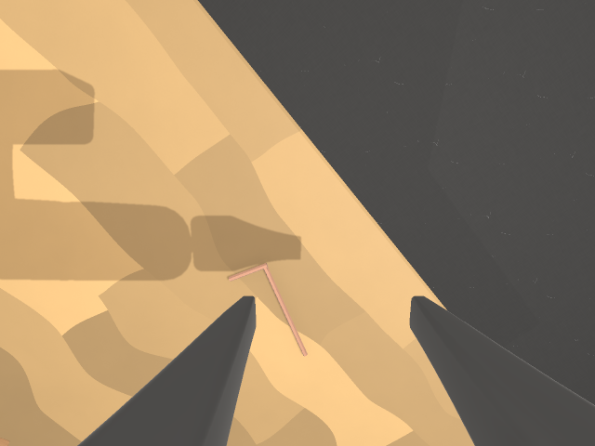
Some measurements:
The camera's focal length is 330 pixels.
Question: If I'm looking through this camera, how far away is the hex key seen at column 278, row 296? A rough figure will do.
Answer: Roughly 23 cm.

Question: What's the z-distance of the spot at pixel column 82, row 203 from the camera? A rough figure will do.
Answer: Roughly 21 cm.

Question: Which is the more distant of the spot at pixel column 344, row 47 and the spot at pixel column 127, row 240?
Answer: The spot at pixel column 344, row 47.

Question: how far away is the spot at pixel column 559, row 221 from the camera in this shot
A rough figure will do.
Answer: Roughly 102 cm.

